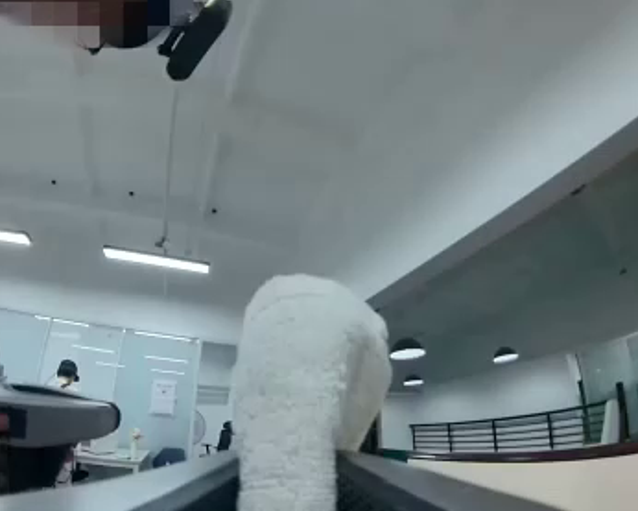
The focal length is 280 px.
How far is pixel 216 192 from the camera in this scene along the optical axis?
331.4 cm

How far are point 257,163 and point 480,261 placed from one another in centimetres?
370.2

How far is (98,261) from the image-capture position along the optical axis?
11.441 feet

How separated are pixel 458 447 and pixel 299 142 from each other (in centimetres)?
906.2

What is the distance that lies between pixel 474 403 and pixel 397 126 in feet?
25.427

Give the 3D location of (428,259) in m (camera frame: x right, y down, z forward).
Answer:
(0.708, 0.011, 1.762)

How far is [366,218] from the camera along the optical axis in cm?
255.1

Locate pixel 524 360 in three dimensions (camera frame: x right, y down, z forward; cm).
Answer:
(528.3, 243.3, 590.4)

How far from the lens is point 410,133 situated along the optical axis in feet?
7.345

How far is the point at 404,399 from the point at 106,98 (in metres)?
10.952

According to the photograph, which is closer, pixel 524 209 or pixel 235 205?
pixel 524 209

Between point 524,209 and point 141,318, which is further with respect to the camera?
point 141,318

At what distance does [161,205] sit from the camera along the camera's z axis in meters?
3.322

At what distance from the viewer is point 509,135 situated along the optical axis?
1417 mm

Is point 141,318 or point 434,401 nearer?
point 141,318

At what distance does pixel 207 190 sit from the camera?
10.575 ft

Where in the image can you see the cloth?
(284, 467)

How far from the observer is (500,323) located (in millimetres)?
6284
